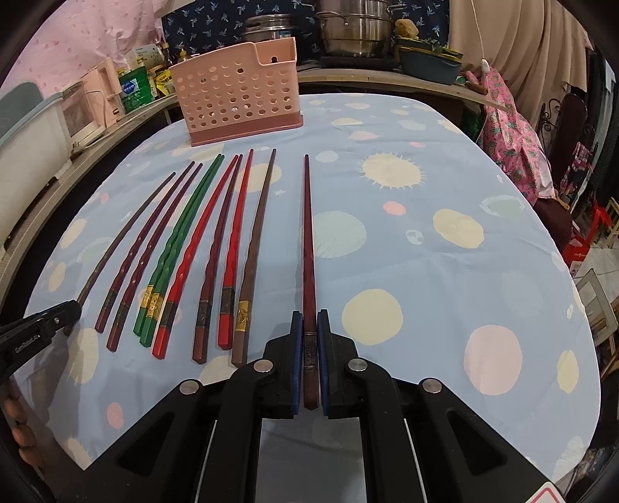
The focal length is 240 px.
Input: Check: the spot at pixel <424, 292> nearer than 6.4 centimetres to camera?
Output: no
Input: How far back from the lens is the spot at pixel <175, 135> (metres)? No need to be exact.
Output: It's 0.39 metres away.
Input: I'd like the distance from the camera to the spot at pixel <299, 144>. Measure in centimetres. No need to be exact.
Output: Approximately 28 centimetres.
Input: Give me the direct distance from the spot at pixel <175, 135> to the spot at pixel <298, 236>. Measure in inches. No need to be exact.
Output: The distance is about 17 inches.
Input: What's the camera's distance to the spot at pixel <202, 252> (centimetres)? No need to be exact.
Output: About 18 centimetres.
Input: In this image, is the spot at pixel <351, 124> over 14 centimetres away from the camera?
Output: yes
